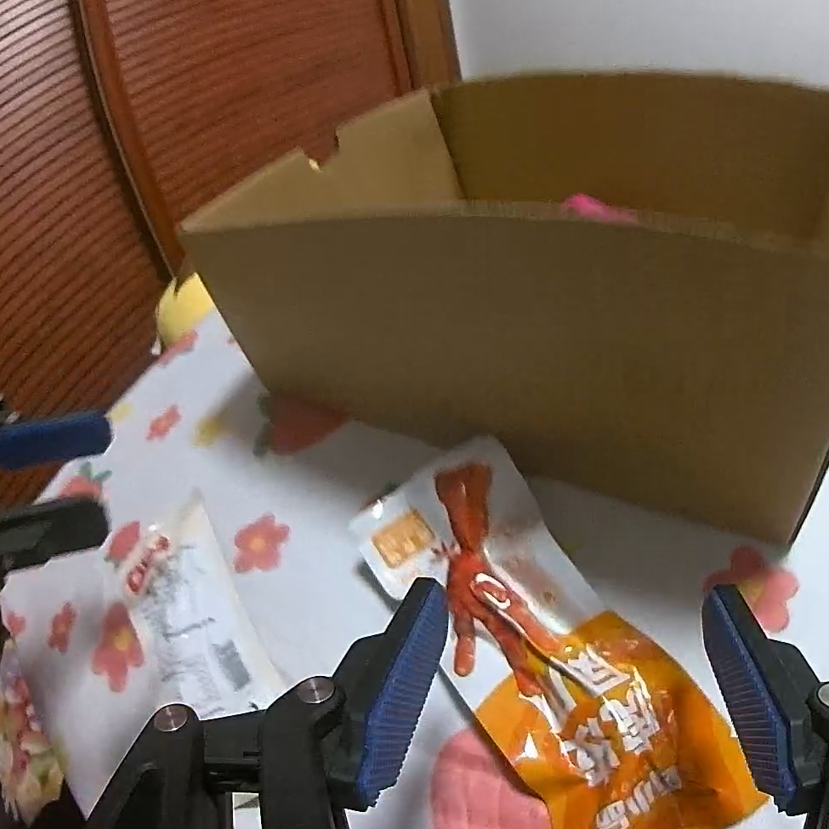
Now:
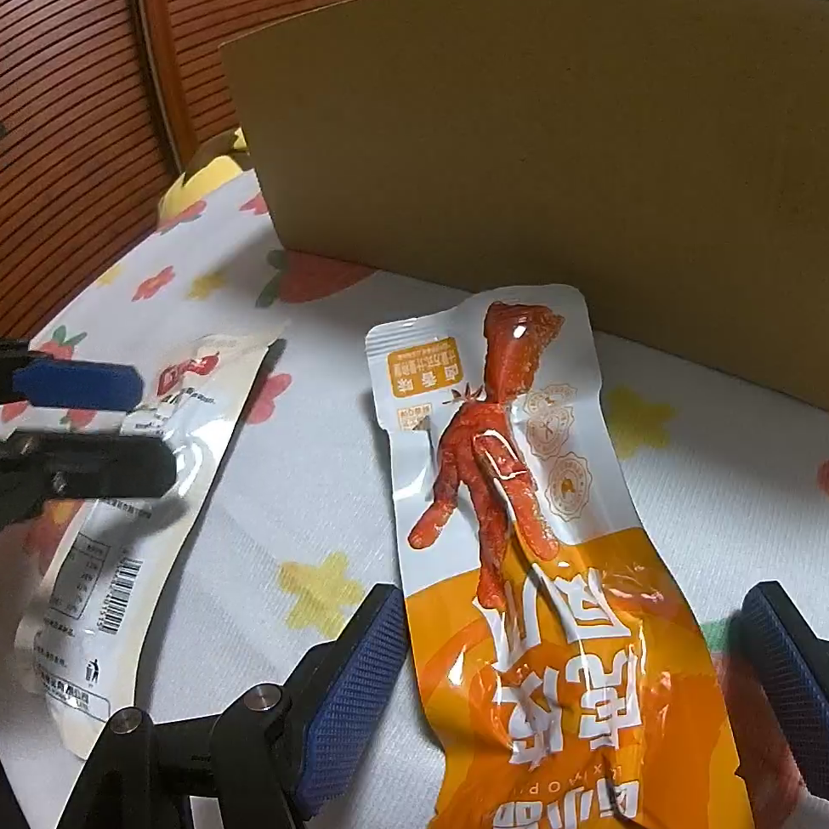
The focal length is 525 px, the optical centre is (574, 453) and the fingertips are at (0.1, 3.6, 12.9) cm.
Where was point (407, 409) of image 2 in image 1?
[403, 575]
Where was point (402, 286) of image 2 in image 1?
[370, 436]
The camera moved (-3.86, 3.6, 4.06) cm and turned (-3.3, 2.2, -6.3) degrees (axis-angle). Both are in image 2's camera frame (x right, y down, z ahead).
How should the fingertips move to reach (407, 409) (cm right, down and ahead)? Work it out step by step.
Same point in image 1: (403, 575)
Lens distortion: too large to triangulate
Depth by eye ≈ 14.5 cm
Right of the camera ≈ -4.8 cm
Down from the camera ≈ -1.3 cm
Offset = (right, down, depth) − fingertips = (-4.8, -1.3, 14.5) − (0.1, 3.6, 12.9) = (-4.9, -4.9, 1.6) cm
Is that point where the fingertips would close? no
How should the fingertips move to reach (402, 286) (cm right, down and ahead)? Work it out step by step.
Same point in image 1: (370, 436)
Lens distortion: too large to triangulate
Depth by eye ≈ 20.6 cm
Right of the camera ≈ -7.3 cm
Down from the camera ≈ -7.1 cm
Offset = (right, down, depth) − fingertips = (-7.3, -7.1, 20.6) − (0.1, 3.6, 12.9) = (-7.4, -10.7, 7.7) cm
Is that point where the fingertips would close? no
